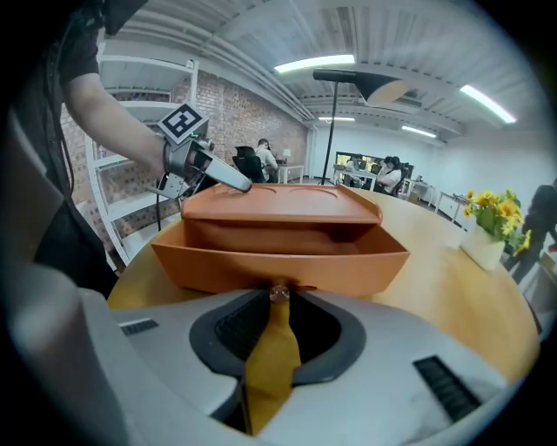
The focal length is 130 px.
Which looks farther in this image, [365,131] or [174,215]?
[365,131]

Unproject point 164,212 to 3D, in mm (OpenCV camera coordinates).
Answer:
(-1642, -137, 1502)

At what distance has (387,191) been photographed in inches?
80.04

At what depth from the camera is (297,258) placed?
10.2 centimetres

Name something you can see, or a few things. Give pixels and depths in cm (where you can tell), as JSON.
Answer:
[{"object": "yellow strap", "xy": [271, 357]}, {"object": "lid", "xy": [279, 201]}, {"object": "tray", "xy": [279, 260], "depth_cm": 10.3}]

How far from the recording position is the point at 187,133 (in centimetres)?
13.9

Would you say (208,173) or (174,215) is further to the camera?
(174,215)

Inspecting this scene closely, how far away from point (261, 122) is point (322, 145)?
2984mm

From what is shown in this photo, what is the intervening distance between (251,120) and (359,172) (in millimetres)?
2364

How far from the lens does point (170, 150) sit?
0.144m

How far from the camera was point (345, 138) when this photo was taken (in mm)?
4202

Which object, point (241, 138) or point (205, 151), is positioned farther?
point (241, 138)

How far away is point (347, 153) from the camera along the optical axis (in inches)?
173.50

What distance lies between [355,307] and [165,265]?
177 mm

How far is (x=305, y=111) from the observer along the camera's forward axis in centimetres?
353.5

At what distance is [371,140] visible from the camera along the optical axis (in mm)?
3720

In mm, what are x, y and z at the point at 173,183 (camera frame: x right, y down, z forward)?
(-164, -59, 166)

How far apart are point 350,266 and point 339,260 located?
0.014 metres
